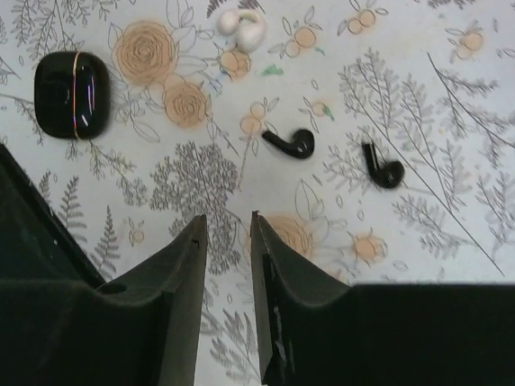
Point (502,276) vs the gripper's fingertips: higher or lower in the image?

In the image, point (502,276) appears lower than the gripper's fingertips.

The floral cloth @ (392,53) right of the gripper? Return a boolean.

True

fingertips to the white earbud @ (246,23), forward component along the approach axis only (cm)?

Approx. 12.4 cm.

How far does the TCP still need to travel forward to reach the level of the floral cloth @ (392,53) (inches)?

Around 4.2 in forward.

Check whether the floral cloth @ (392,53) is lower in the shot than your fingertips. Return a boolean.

False.

